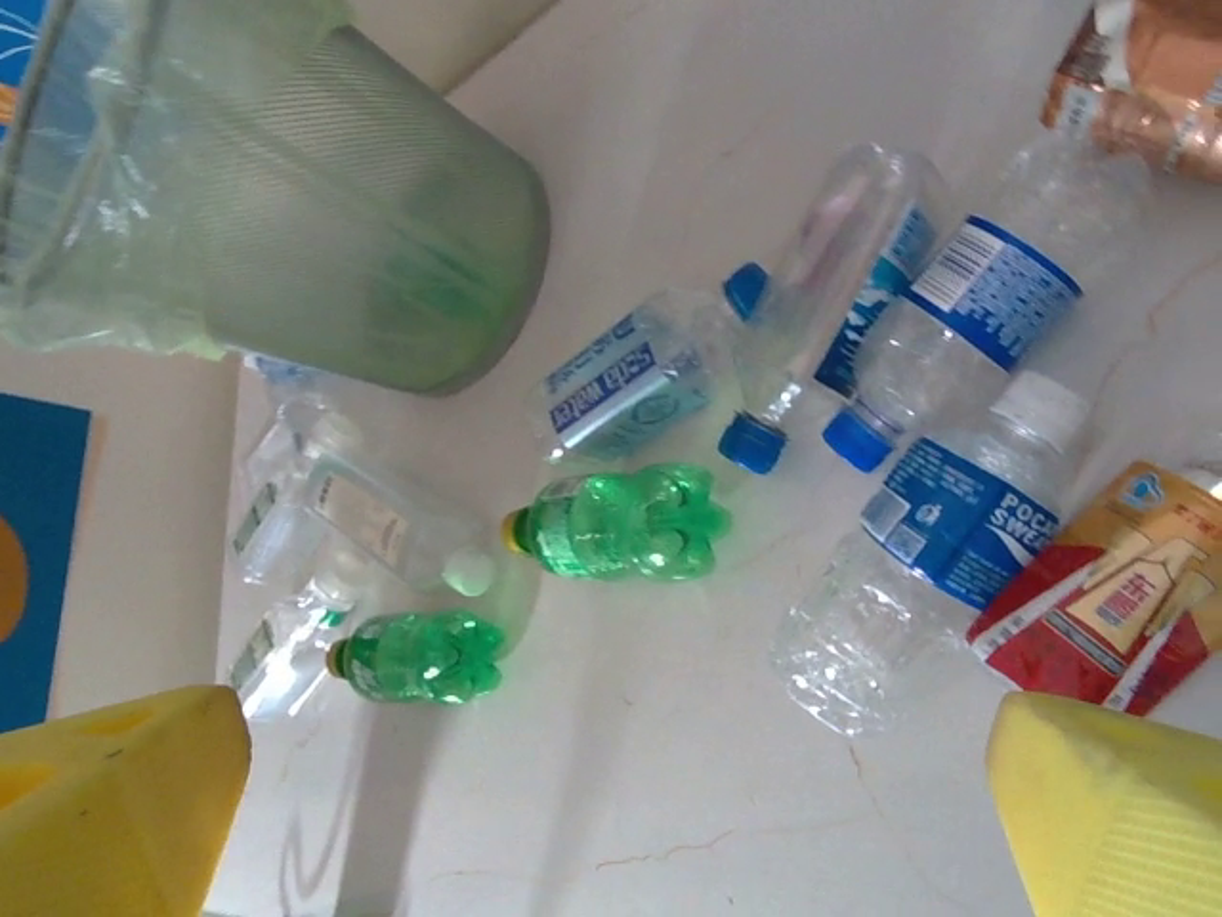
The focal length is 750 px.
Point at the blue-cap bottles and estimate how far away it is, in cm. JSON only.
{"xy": [955, 325], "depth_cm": 30.1}
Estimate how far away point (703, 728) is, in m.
0.40
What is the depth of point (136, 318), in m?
0.41
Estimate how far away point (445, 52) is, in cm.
67.9
